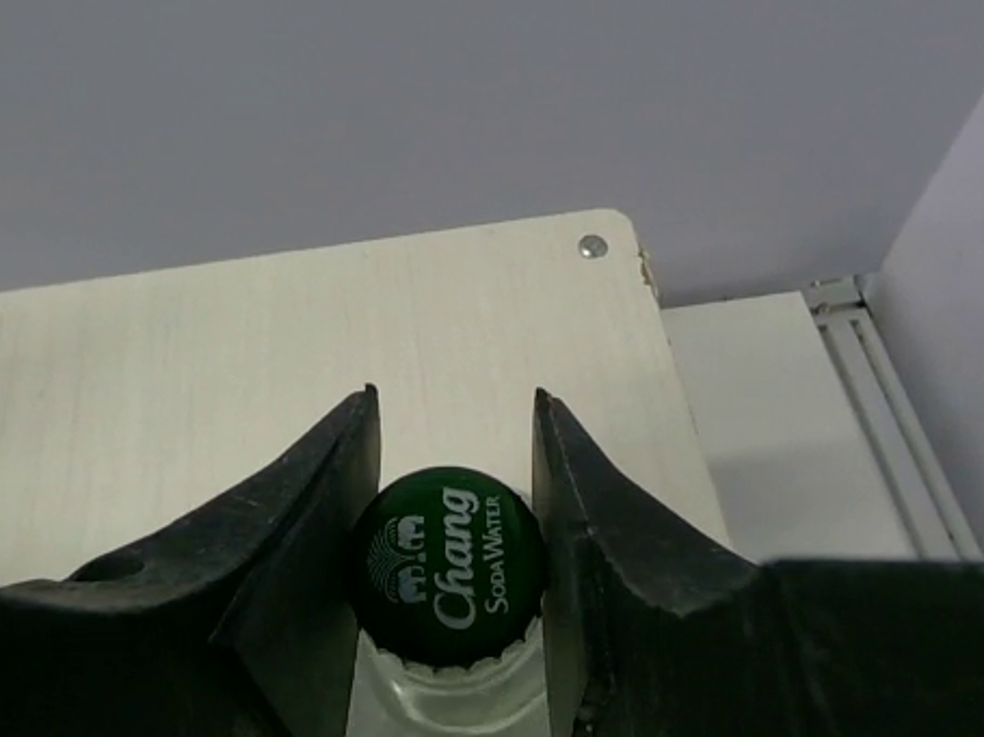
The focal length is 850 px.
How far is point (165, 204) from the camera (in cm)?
55.2
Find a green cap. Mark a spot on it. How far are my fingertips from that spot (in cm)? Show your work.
Where the fingertips would meet: at (454, 412), depth ~ 14.9 cm
Green cap: at (450, 565), depth ~ 11.3 cm
Forward = object depth - fingertip depth = 11.3 - 14.9 = -3.6 cm
Right of the fingertips ~ 0.1 cm
Down from the fingertips ~ 1.6 cm
Total distance = sqrt(forward**2 + right**2 + down**2) = sqrt((-3.6)**2 + 0.1**2 + 1.6**2) = 3.9 cm
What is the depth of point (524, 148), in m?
0.562
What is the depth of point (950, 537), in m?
0.652
